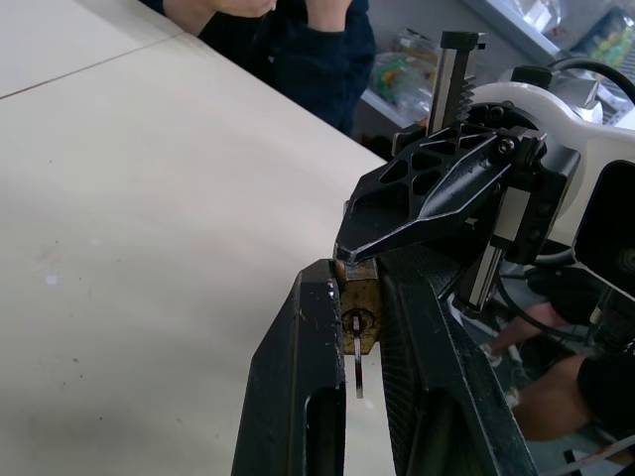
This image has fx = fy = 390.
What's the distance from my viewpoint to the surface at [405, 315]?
Approximately 0.071 meters.

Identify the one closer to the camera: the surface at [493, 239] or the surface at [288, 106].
The surface at [493, 239] is nearer.

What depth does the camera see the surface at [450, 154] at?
It's 0.120 meters away.

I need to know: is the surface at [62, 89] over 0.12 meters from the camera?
Yes.

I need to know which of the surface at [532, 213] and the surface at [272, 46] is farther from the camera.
The farther one is the surface at [272, 46].

